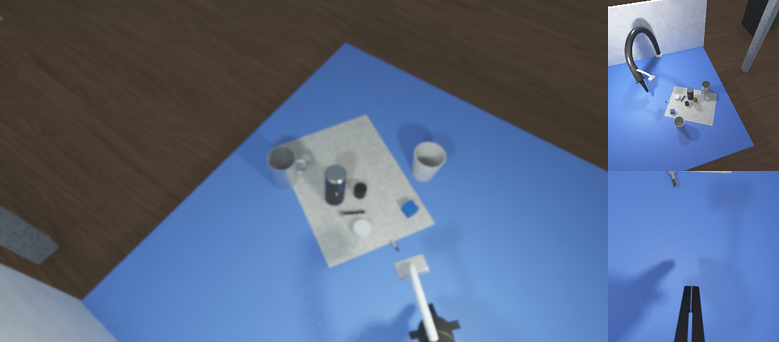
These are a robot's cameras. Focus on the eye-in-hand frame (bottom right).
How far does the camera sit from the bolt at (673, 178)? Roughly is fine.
0.19 m
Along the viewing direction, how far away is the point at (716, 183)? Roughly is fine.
0.23 m
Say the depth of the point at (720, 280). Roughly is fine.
0.25 m
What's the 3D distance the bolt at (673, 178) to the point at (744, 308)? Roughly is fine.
0.31 m
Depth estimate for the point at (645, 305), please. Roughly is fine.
0.20 m
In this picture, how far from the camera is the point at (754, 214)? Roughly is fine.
0.27 m
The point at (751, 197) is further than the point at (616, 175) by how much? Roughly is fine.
0.09 m
